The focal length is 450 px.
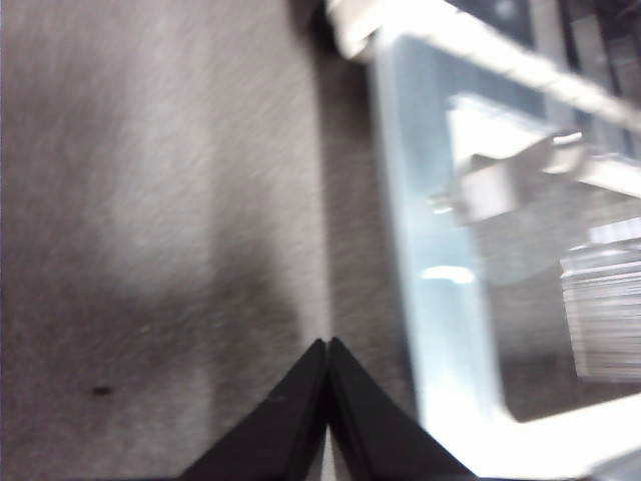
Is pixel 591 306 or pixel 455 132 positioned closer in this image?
pixel 455 132

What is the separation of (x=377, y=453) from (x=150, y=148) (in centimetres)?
11.0

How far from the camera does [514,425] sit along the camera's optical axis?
0.136 meters

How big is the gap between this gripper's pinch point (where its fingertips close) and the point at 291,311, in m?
0.032

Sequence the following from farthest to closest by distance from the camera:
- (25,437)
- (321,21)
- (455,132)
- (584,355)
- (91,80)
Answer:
(584,355)
(321,21)
(455,132)
(91,80)
(25,437)

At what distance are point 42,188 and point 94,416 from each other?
0.198 feet

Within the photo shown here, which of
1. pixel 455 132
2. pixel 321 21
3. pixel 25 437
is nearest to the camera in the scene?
pixel 25 437

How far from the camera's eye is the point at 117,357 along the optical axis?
121 mm

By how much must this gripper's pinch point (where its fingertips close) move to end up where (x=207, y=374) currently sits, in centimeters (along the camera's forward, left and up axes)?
(0.9, 3.6, -0.9)

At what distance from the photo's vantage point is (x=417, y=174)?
0.136m

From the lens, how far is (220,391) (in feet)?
0.436

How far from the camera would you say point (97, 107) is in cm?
13.3

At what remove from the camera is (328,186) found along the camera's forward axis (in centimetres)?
17.2

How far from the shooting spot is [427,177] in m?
0.139

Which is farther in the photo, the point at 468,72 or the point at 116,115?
the point at 468,72

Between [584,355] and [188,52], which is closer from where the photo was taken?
[188,52]

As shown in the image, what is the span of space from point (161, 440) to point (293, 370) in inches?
1.87

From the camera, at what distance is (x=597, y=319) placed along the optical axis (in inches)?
10.14

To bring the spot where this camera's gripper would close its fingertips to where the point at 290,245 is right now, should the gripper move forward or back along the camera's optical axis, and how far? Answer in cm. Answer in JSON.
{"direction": "forward", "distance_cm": 3.4}

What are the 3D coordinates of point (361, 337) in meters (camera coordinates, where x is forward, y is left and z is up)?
(0.165, -0.012, -0.035)

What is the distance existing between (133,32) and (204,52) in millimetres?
23

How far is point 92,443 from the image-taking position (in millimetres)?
113

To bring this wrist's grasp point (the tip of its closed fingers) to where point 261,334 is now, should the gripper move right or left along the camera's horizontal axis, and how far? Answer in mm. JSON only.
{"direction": "left", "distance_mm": 22}

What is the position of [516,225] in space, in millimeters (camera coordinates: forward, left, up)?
(234, -97, 8)

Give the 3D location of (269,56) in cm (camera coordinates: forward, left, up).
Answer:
(17.1, 2.2, 6.9)

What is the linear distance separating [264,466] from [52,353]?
73mm
